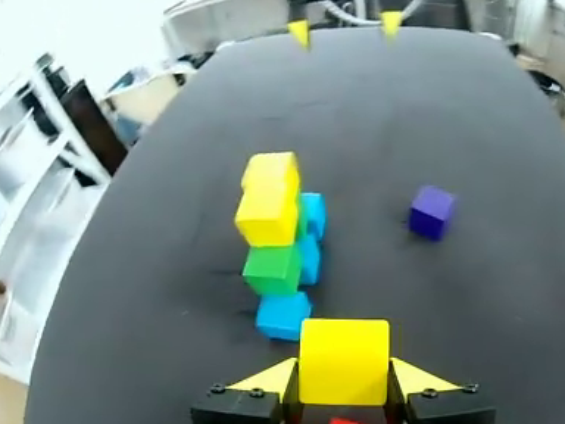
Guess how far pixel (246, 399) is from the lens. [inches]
It's about 3 inches away.
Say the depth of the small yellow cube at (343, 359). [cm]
10 centimeters.
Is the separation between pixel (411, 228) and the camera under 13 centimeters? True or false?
false
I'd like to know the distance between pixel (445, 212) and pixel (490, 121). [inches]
That's roughly 8 inches.
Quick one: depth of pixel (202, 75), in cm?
Roughly 62 centimeters from the viewpoint.
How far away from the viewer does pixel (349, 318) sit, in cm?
Roughly 22 centimeters.
